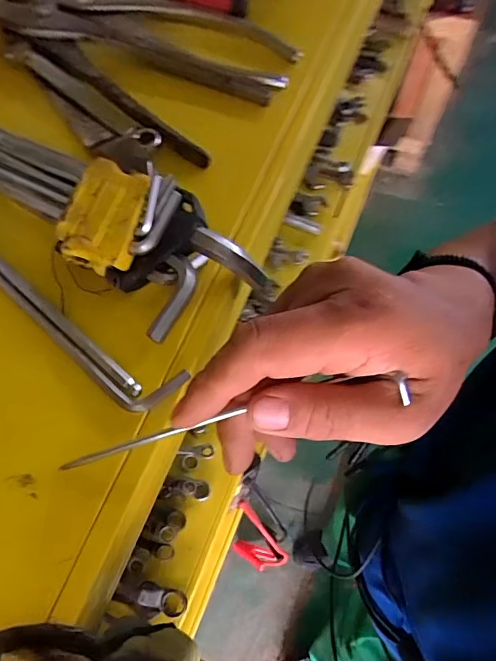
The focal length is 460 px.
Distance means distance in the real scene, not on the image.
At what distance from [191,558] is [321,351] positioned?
575 millimetres

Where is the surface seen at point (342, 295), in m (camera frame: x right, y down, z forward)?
(0.035, -0.011, 0.179)

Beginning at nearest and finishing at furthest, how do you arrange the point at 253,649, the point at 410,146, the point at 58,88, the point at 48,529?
1. the point at 48,529
2. the point at 58,88
3. the point at 253,649
4. the point at 410,146

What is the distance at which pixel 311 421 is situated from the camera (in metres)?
0.18

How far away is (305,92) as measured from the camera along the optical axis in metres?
0.32

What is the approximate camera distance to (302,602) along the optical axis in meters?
1.23

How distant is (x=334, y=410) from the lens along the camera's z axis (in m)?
0.18

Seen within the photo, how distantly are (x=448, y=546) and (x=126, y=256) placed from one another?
1.051ft

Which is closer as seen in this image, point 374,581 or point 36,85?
point 36,85

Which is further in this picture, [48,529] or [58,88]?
[58,88]

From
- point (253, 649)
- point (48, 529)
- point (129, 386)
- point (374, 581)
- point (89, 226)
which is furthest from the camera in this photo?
point (253, 649)

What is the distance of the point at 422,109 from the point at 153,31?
1.62 m

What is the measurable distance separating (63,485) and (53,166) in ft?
0.52

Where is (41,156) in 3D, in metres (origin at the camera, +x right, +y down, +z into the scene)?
(-0.106, -0.085, 0.252)

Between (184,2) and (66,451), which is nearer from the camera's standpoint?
(66,451)

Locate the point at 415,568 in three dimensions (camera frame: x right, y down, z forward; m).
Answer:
(0.155, 0.222, 0.399)

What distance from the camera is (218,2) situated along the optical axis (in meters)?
0.34

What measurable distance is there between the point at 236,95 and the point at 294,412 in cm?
21.5

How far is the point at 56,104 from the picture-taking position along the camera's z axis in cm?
29.9

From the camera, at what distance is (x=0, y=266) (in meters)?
0.23

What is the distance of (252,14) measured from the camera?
382mm

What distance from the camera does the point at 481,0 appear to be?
1591mm

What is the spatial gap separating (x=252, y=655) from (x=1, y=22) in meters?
1.39
